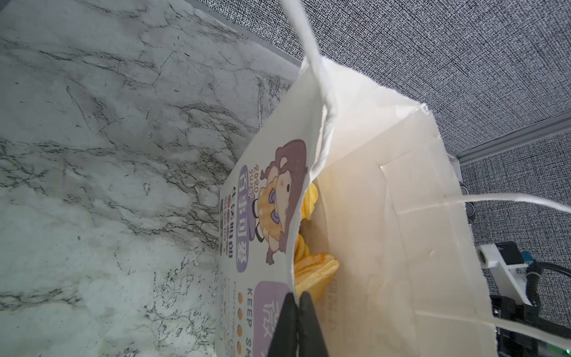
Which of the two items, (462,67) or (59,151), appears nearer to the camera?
(59,151)

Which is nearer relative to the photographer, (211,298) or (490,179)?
(211,298)

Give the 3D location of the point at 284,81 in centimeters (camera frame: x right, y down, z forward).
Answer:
(-0.1, -19.4, 46.5)

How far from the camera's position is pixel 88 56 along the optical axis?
30.2 cm

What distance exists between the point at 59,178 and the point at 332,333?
34.2 centimetres

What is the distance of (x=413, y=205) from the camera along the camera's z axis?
6.16 inches

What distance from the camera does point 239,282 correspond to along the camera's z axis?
173mm

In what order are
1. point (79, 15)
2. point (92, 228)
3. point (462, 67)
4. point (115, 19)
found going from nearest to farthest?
point (92, 228), point (79, 15), point (115, 19), point (462, 67)

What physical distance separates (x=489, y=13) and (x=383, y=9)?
203 millimetres

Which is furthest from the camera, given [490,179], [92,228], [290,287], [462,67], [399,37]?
[490,179]

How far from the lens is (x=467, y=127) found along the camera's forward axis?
0.673 meters

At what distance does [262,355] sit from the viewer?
11.6cm

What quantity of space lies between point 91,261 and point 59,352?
0.080 metres

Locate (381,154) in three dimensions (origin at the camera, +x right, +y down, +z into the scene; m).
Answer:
(0.081, -0.019, 0.177)

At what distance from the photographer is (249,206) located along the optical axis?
0.539 ft

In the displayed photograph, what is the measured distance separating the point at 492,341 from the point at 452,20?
54.5cm

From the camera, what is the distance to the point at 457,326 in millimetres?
126

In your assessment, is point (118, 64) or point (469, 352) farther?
point (118, 64)

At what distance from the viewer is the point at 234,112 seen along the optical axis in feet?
1.266

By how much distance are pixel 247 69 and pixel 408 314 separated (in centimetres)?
43.2

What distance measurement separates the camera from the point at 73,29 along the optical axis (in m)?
0.302

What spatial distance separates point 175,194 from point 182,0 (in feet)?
1.101

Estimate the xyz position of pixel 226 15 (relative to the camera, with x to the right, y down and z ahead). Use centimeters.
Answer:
(-12.0, -31.4, 45.0)
